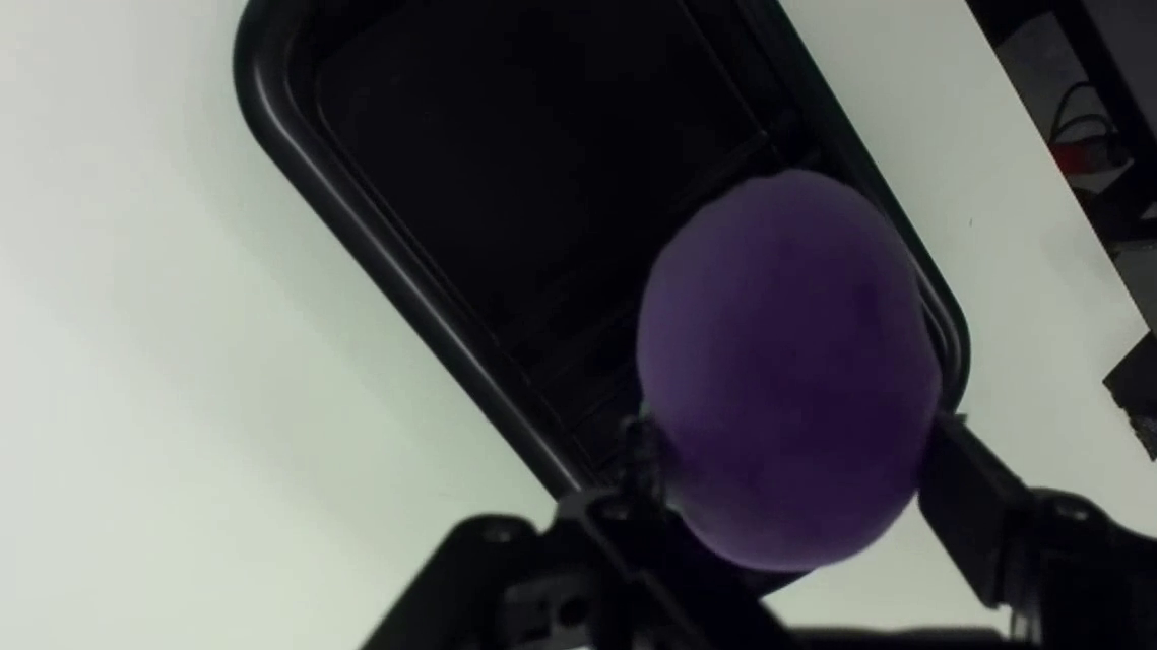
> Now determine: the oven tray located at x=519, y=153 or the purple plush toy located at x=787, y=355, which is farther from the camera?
oven tray
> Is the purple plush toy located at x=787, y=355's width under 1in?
no
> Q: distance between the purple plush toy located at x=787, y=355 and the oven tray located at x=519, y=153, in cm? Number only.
13.4
